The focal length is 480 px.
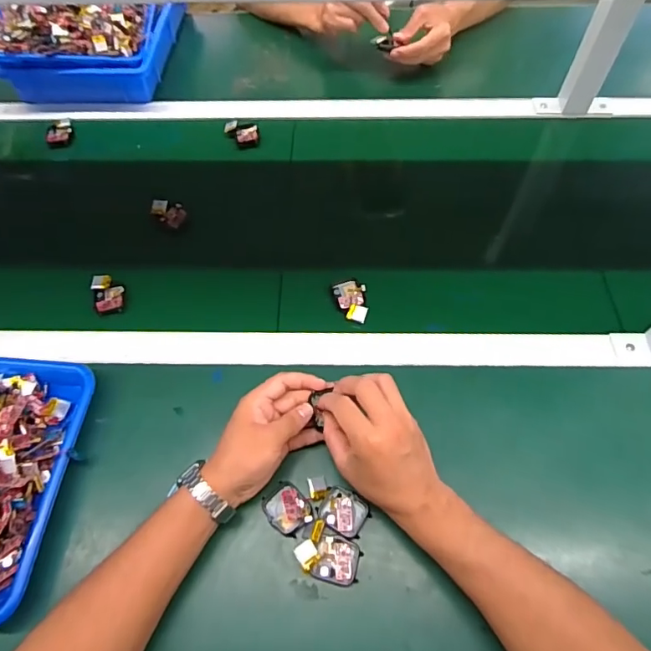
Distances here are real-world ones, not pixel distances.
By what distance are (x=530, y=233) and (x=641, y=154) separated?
0.726 ft

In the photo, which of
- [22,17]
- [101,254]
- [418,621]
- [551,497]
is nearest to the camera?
[418,621]

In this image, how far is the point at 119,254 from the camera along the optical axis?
1104 millimetres

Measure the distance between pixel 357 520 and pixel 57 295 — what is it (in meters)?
0.511

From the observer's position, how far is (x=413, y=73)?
2.735 ft

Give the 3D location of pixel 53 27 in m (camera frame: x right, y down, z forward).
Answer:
(-0.411, -0.450, 0.719)

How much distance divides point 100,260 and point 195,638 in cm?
89.1

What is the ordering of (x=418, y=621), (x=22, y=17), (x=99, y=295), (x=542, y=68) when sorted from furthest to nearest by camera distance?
(x=542, y=68), (x=22, y=17), (x=99, y=295), (x=418, y=621)

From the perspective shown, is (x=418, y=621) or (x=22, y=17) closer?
(x=418, y=621)

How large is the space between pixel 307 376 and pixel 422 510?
0.158 metres

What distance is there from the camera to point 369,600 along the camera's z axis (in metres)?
0.430

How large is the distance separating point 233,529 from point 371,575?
137 millimetres

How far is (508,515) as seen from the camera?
18.55 inches

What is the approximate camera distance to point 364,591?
0.433 meters

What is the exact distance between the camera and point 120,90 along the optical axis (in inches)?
29.35

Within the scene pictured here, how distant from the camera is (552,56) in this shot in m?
0.780

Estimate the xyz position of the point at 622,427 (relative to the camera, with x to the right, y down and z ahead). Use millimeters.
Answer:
(311, 106, 499)

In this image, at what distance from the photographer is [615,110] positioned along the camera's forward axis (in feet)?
2.369

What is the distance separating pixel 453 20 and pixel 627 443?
2.263 ft

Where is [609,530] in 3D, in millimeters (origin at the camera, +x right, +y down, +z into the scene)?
(268, 193, 450)

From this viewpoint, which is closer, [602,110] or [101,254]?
[602,110]

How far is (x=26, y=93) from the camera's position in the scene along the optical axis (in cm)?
77.7

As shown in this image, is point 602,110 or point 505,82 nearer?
point 602,110
